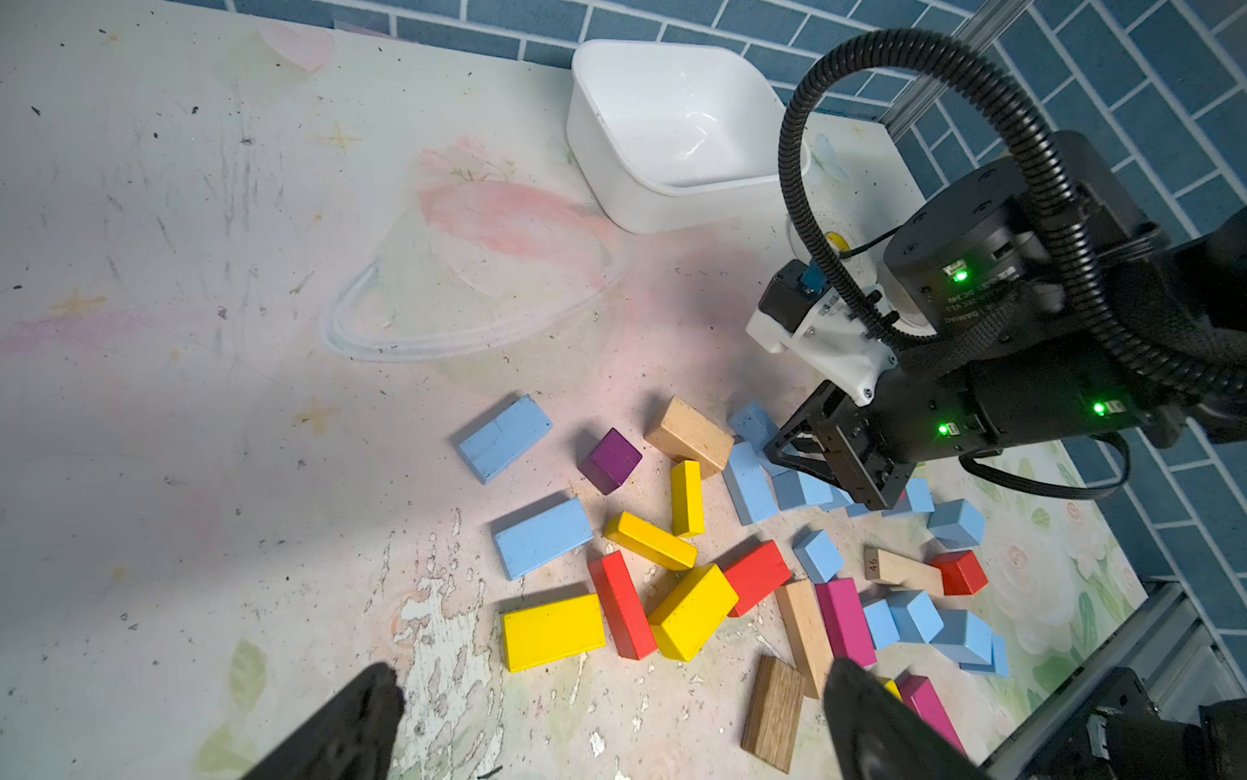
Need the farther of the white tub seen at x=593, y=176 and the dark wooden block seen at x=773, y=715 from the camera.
That would be the white tub.

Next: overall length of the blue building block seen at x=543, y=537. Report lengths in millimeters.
I'd put the blue building block seen at x=543, y=537 at 59 millimeters.

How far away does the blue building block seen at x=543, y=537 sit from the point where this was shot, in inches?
About 11.1 inches from the camera.

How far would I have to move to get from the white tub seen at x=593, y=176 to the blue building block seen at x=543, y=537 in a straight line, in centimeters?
Somewhere around 30.4 centimeters.

